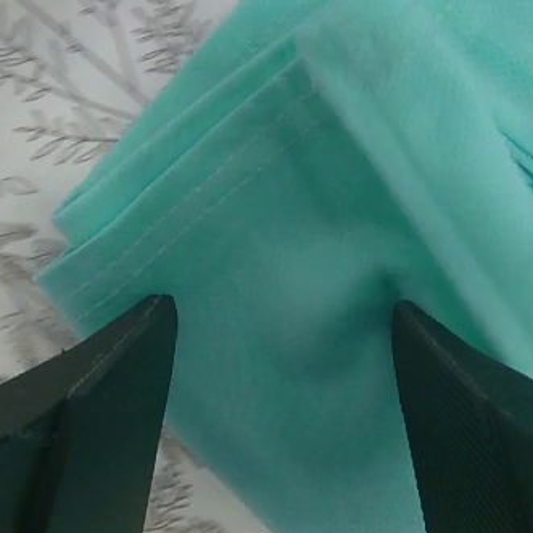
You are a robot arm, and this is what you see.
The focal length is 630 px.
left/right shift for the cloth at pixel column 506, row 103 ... right by 5 centimeters
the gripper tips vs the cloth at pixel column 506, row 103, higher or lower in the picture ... lower
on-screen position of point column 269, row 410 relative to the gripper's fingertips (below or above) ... below
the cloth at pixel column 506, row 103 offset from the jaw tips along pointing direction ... 3 centimeters
